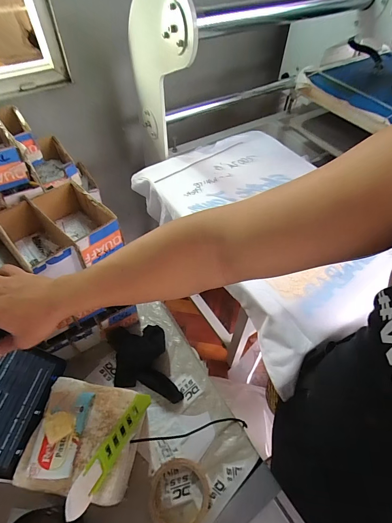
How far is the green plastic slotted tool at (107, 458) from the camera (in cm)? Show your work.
Opposite edges: (149, 397), (64, 518)
Physical span across the view ≈ 20.0 cm
Span in the image = √((149 − 64)² + (518 − 397)²) = 148 px
Focal length ≈ 290 px
Depth = focal length × physical span ÷ span in the image = 290 × 20.0 ÷ 148 = 39.2 cm
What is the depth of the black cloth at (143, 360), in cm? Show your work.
Opposite edges: (158, 325), (158, 394)
Physical span across the view ≈ 13.1 cm
Span in the image = 394 − 325 = 69 px
Depth = focal length × physical span ÷ span in the image = 290 × 13.1 ÷ 69 = 55.1 cm
